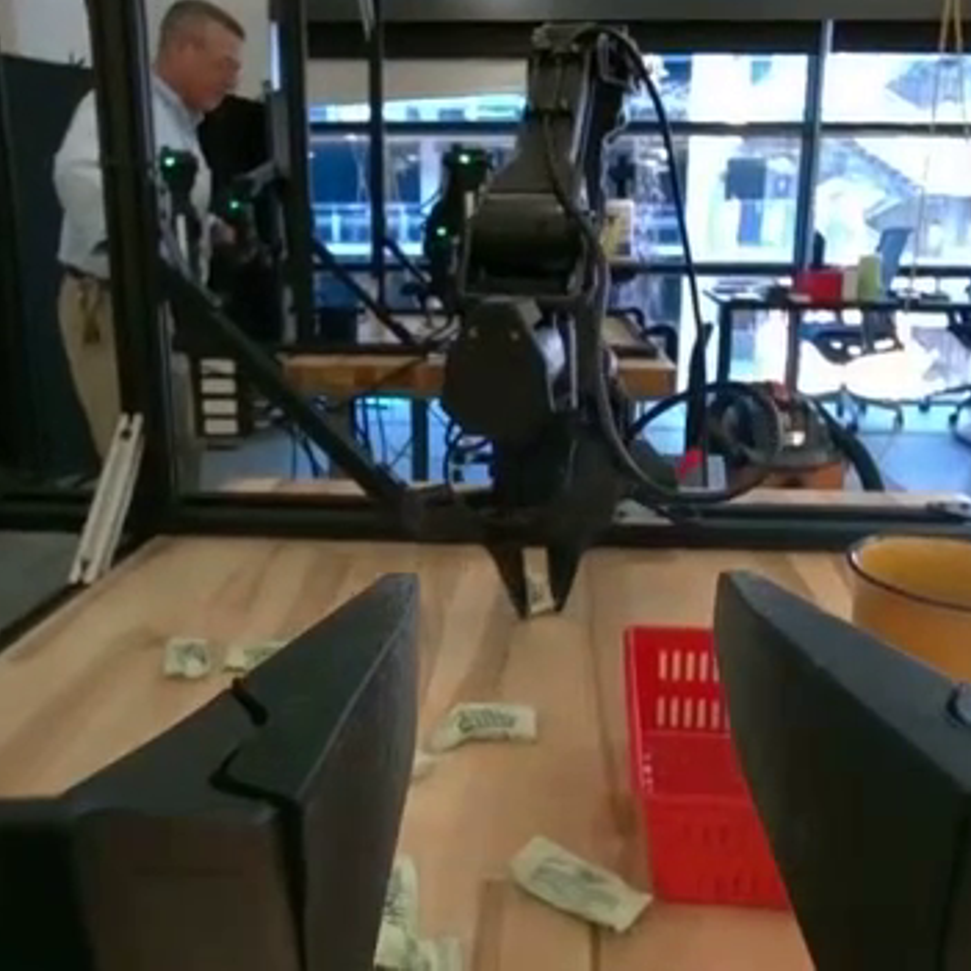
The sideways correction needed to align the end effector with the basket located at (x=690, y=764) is 8.1 centimeters right.
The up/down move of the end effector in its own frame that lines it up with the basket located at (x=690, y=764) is 23.6 centimeters down.
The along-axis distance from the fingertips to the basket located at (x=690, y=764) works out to 26.7 centimeters.
